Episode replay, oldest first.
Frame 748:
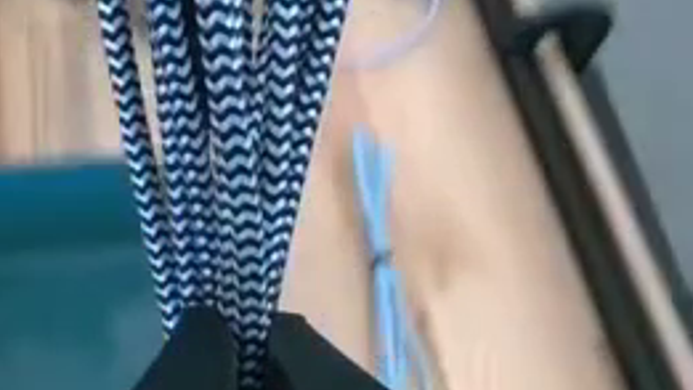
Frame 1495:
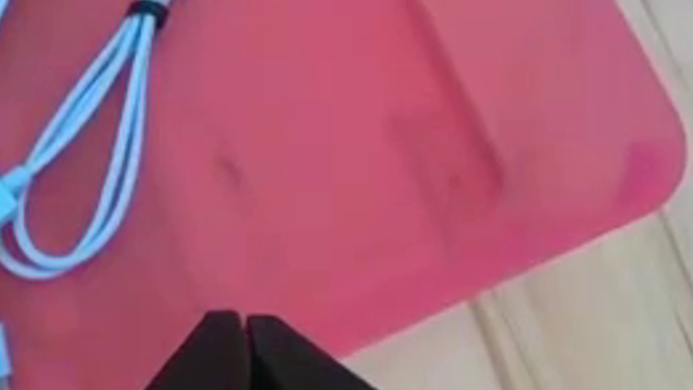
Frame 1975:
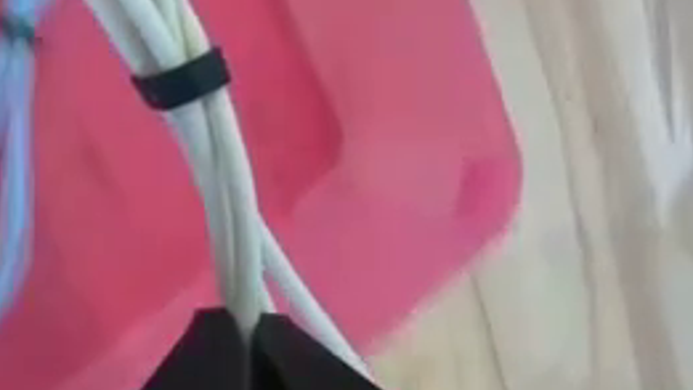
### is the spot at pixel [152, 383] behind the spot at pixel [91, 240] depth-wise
no

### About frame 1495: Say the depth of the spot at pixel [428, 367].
around 26.3 cm

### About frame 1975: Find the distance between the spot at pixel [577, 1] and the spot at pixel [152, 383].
around 30.2 cm

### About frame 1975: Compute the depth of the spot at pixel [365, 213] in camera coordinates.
around 28.8 cm

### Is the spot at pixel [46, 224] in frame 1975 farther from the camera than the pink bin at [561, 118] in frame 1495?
no

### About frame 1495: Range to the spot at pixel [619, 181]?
around 25.8 cm

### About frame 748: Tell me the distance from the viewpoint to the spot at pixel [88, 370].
around 43.9 cm

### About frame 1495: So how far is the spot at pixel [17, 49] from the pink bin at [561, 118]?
around 16.3 cm

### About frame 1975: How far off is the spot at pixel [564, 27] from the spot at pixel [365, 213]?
around 11.8 cm

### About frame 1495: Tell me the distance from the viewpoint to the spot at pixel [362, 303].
around 25.9 cm

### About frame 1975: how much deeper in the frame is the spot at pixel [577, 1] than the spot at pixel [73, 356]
around 10.5 cm

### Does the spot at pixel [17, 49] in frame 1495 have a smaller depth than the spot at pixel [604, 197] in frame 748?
yes

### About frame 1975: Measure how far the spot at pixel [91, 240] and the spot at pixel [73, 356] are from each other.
around 3.6 cm

